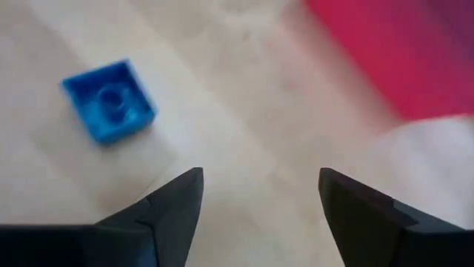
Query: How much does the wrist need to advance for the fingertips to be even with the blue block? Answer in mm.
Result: 21 millimeters
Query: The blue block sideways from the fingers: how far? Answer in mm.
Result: 73 millimeters to the left
